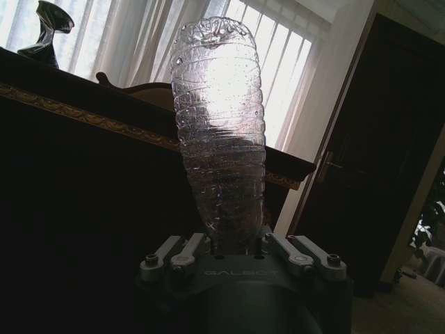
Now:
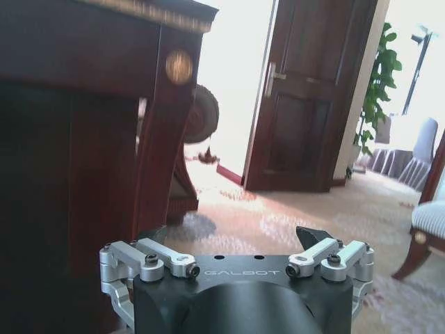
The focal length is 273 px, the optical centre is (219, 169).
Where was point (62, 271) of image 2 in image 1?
out of view
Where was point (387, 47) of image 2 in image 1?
out of view
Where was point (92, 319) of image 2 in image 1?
out of view
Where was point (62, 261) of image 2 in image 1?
out of view
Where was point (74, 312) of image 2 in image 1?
out of view
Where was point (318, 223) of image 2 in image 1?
out of view
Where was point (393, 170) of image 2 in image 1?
out of view
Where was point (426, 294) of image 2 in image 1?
out of view
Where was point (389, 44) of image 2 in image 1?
out of view
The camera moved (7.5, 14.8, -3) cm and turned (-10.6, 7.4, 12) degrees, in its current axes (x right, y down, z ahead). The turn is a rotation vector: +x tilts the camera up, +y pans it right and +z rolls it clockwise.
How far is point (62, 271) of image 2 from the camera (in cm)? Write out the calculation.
In image 1: out of view, so can't triangulate
Estimated depth ≈ 81.4 cm
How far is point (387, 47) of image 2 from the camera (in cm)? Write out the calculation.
In image 1: out of view, so can't triangulate
Estimated depth ≈ 277.2 cm
